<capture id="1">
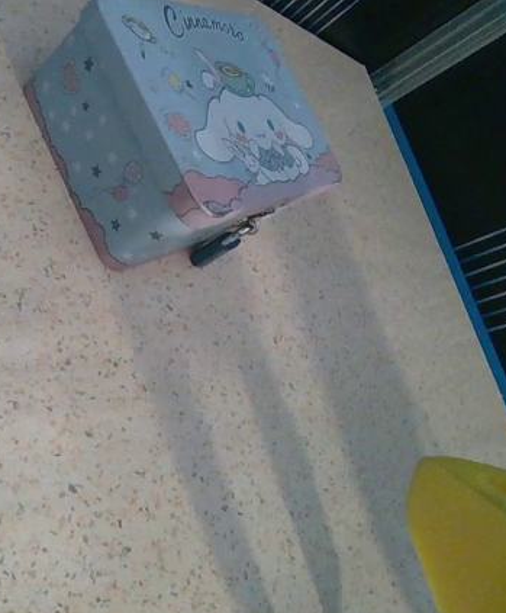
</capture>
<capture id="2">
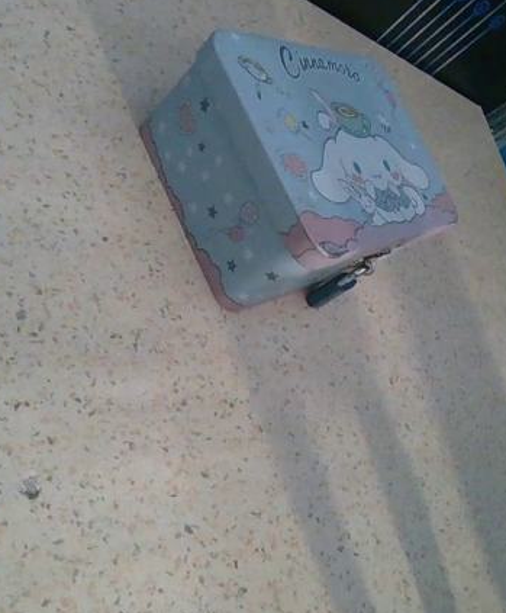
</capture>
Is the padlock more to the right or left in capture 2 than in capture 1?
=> Right
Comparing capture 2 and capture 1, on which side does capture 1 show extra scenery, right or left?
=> Right
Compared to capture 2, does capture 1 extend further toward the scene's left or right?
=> Right
